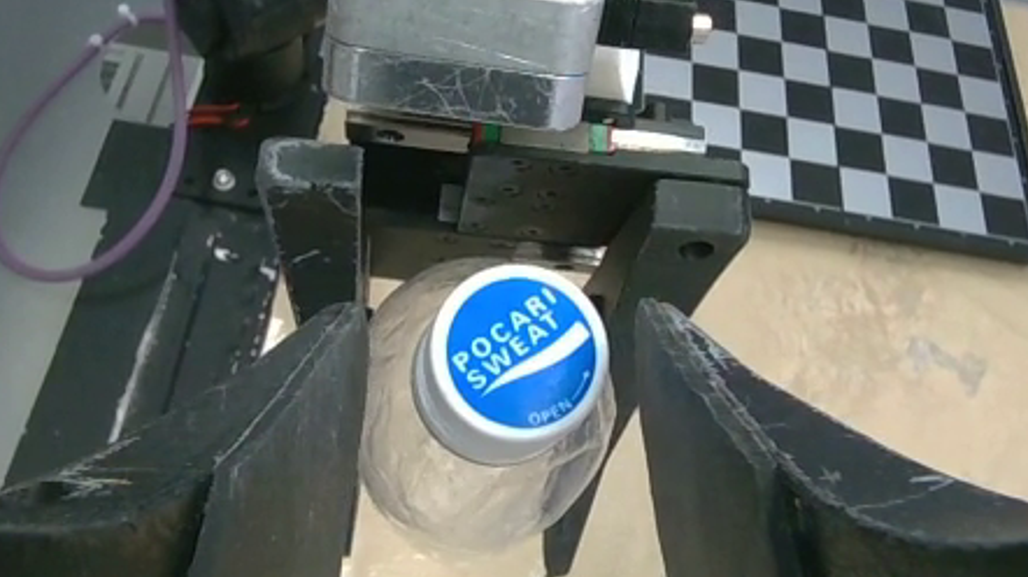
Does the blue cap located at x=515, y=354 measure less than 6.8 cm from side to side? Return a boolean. true
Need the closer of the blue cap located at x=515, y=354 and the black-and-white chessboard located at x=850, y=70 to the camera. the blue cap
